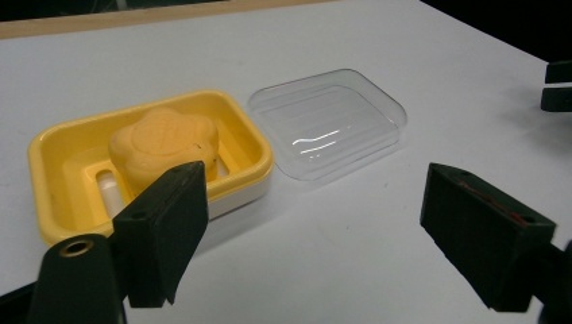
A string stretched from the lid at pixel <331, 122> to the soap at pixel <165, 145> would measure 15.7 cm.
The camera sees the lid at pixel <331, 122> at a depth of 27.5 cm.
In the comparison between the spot at <261, 157> and the spot at <377, 115>, the closer to the camera is the spot at <261, 157>.
The z-distance from the camera to the soap at pixel <165, 145> is 16.8 cm.
Relative to the camera, the spot at <279, 119> sits at a depth of 26.7 cm.
The distance from the camera to the spot at <157, 145> comes out to 16.7 cm.
Of the spot at <217, 224> and the spot at <274, 312>, nearest the camera position is the spot at <274, 312>.
